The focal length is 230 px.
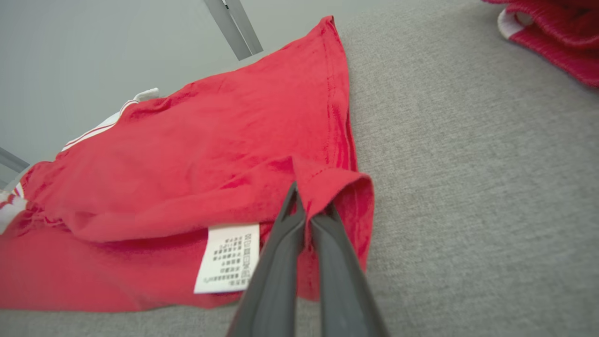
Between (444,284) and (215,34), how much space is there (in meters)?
0.670

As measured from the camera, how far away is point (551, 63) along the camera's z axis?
0.418 feet

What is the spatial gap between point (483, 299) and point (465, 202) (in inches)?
1.52

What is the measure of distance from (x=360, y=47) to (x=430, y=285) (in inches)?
7.88

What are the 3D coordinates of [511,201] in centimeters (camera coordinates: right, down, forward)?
(9.0, 1.5, 9.5)

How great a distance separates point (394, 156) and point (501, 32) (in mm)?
124

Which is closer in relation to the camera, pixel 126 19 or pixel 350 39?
pixel 350 39

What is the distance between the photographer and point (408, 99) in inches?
5.81

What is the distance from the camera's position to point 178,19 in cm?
54.0

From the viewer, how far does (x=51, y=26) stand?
52.5cm

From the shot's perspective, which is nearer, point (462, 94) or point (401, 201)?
point (401, 201)

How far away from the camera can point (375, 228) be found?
0.107 metres

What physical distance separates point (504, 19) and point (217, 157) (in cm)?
21.8

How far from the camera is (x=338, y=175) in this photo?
95 millimetres

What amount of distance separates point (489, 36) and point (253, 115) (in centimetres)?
18.5

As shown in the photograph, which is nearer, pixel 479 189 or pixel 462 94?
pixel 479 189

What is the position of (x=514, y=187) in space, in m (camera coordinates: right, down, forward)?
(0.094, 0.010, 0.097)

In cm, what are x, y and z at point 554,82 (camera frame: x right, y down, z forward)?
(14.1, -4.7, 12.0)

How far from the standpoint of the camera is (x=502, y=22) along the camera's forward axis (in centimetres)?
14.7

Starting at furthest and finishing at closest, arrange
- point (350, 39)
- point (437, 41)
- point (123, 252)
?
1. point (350, 39)
2. point (437, 41)
3. point (123, 252)

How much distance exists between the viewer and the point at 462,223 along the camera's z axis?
97 mm

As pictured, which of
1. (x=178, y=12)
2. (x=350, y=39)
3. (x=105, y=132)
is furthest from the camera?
(x=178, y=12)

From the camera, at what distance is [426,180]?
11.2 centimetres
